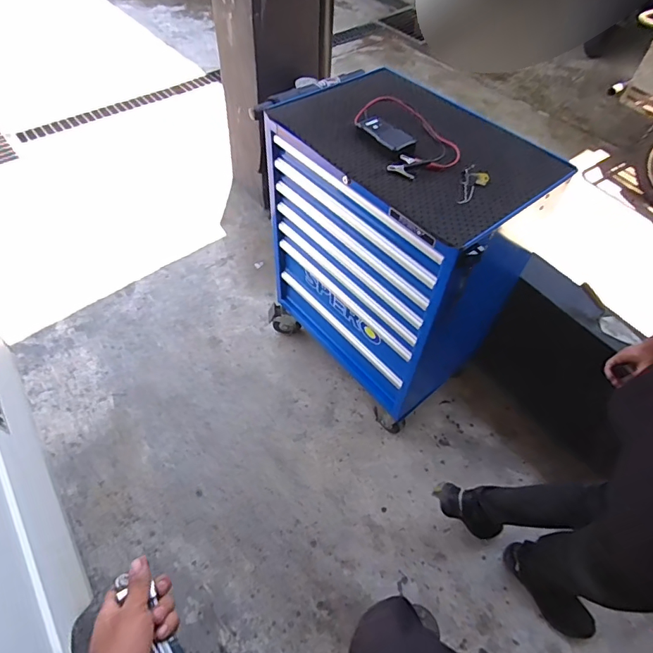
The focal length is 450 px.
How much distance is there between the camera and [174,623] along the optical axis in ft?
1.627

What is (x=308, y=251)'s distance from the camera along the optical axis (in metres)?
1.446

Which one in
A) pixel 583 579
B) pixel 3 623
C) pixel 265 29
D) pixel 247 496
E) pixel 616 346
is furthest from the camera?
pixel 265 29

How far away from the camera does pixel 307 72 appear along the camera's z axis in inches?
80.16

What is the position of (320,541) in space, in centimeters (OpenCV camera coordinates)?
(-1.7, 69.9, 152.0)

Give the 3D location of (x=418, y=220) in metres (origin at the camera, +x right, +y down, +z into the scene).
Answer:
(0.201, -0.232, 0.958)

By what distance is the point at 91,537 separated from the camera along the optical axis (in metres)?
1.497

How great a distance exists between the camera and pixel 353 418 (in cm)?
177.1

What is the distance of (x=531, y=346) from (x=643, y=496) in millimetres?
889

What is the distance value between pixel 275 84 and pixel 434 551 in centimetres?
197.2

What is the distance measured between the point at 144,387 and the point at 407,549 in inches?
45.11

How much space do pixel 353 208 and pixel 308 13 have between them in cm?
130.4

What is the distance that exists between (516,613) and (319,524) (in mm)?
674

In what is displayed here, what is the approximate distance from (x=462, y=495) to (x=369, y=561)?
0.384 metres

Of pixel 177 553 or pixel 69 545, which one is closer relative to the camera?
pixel 69 545

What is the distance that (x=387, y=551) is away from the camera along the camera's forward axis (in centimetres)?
153.0

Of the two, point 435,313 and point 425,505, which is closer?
point 435,313

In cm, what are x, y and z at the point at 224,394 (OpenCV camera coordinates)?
(-40.4, 26.4, 181.4)

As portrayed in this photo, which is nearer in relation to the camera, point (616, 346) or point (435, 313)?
point (435, 313)

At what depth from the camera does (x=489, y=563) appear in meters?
1.518

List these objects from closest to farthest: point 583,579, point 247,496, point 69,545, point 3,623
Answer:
point 3,623, point 69,545, point 583,579, point 247,496

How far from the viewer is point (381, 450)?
1711 mm

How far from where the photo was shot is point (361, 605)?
142.7 centimetres
